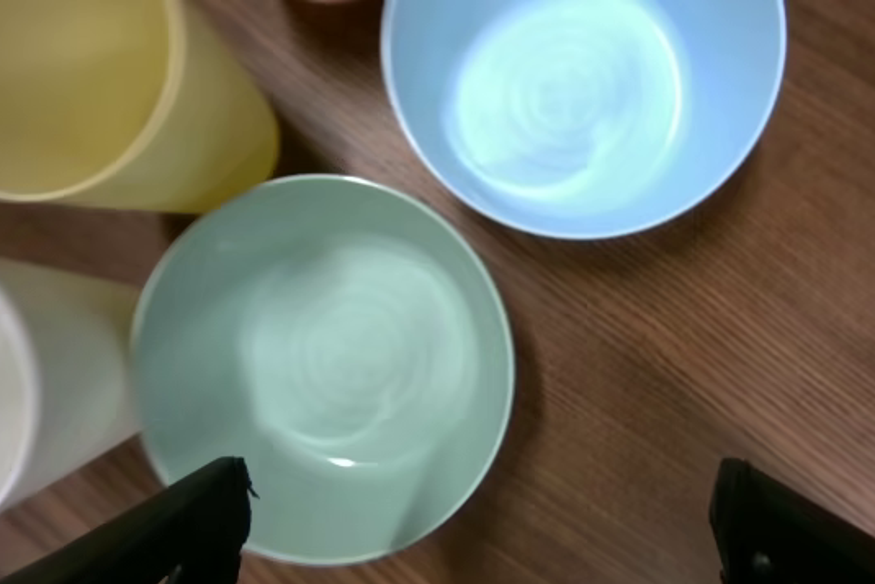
**Question:** If this image were projected onto a see-through screen, is the cream cup at (17, 401) on the right or left for viewers behind the screen?
[A] left [B] right
**Answer:** B

**Question:** Of two statements, 'the yellow cup at (72, 98) is left of the centre' and 'the yellow cup at (72, 98) is right of the centre', which is true, the second or the first?
[A] the second [B] the first
**Answer:** B

